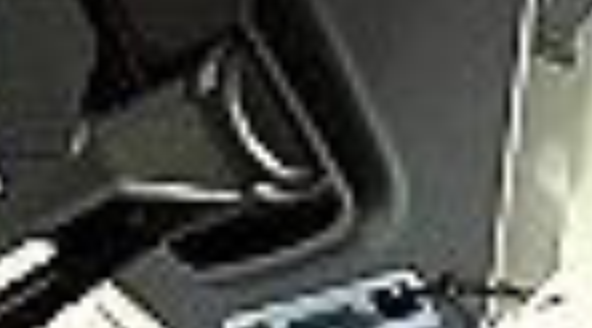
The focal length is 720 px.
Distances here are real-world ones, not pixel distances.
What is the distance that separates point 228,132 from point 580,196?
499 millimetres

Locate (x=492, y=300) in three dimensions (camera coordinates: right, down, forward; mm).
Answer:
(147, 103, 541)

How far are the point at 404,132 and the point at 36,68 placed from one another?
39.2cm

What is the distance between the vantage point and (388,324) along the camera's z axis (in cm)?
59.4

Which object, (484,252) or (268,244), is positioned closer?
(484,252)

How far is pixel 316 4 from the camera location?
20.88 inches

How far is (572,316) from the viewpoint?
0.904 meters

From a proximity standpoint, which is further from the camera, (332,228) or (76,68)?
(76,68)

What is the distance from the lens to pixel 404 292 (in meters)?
0.578

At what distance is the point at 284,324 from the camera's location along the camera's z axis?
664 mm

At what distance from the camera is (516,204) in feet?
1.693

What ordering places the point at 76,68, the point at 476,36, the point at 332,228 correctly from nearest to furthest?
the point at 476,36 → the point at 332,228 → the point at 76,68

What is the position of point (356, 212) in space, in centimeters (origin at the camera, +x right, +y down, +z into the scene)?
(4.7, 3.7, 56.5)

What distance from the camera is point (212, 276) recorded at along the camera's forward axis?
0.656 m

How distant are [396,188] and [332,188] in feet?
0.272

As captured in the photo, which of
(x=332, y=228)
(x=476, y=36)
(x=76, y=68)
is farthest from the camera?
(x=76, y=68)

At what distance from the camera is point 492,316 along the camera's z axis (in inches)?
21.67

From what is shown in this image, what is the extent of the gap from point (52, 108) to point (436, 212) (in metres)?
0.402

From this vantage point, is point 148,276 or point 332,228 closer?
point 332,228

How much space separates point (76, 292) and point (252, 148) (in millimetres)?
138

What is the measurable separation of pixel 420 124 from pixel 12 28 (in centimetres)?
43.0

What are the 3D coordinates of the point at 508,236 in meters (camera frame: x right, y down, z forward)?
(0.155, 0.054, 0.522)

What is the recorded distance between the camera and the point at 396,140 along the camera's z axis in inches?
20.95
